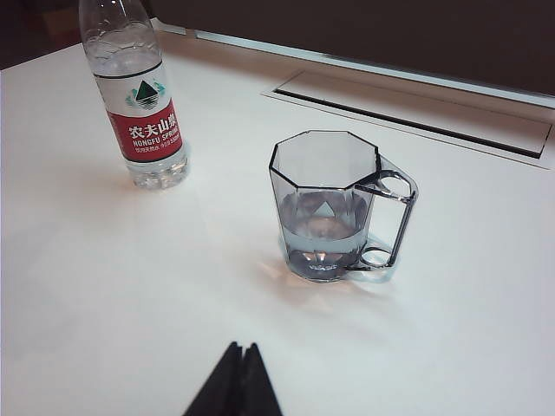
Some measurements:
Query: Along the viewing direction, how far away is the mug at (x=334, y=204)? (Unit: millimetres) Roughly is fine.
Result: 265
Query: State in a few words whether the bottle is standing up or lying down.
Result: standing upright
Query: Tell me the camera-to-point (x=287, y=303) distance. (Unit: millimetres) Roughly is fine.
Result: 312
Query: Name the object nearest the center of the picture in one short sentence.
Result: It is a clear, faceted mug with a handle.
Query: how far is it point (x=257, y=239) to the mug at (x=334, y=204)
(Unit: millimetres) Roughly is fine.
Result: 123
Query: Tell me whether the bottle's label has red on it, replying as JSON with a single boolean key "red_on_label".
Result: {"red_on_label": true}
